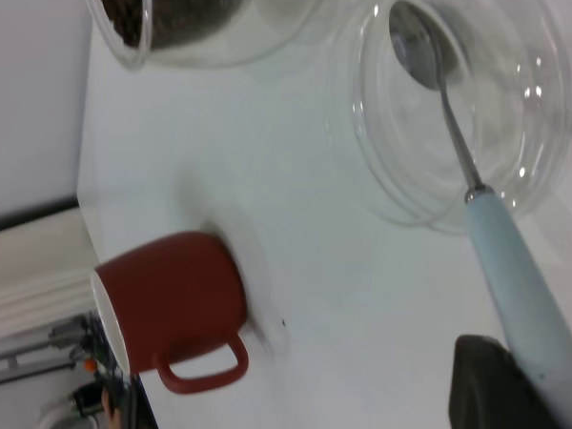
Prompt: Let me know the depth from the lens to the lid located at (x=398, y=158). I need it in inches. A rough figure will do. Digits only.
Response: 9

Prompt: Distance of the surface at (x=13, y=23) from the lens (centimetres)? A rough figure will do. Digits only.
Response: 53

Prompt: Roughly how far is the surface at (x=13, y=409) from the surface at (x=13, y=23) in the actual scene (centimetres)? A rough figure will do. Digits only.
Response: 265

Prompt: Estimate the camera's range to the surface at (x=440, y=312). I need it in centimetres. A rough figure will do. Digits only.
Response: 23

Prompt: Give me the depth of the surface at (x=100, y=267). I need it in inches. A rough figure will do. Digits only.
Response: 15

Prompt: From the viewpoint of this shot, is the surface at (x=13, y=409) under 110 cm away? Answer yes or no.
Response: No

